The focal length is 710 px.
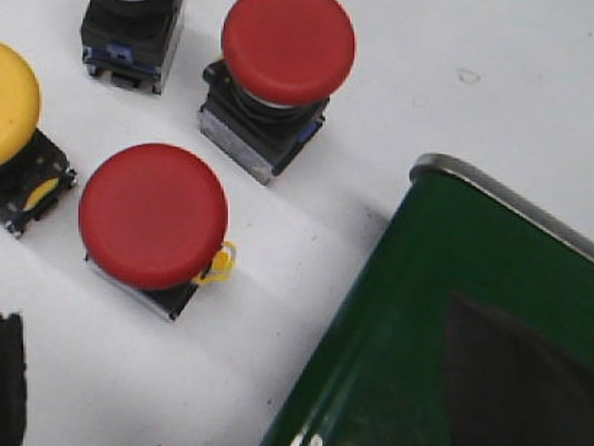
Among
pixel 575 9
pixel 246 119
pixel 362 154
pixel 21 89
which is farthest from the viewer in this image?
pixel 575 9

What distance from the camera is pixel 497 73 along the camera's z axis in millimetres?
296

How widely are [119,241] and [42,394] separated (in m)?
0.087

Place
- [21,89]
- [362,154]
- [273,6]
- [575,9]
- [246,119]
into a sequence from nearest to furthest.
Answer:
[21,89] < [273,6] < [246,119] < [362,154] < [575,9]

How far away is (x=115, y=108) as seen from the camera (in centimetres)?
26.1

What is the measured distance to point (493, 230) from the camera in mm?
200

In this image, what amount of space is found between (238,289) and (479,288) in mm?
90

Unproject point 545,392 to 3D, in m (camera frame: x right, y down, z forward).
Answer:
(0.031, 0.021, 0.093)

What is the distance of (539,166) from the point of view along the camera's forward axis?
288 millimetres

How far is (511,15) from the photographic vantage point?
304mm

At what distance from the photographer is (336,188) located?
0.887 ft

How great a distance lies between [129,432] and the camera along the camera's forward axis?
0.775 feet

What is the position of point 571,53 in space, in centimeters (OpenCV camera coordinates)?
(11.3, -7.0, 30.4)

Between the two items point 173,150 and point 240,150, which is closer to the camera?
point 173,150

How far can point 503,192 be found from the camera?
7.98 inches

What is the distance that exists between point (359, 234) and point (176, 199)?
0.102 metres

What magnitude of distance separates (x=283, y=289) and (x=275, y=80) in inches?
3.49

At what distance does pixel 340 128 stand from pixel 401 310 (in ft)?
0.343

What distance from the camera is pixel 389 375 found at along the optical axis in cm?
18.6

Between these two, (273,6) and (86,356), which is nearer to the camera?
(273,6)

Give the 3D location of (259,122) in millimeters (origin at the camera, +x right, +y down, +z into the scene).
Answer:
(-12, -32, 229)
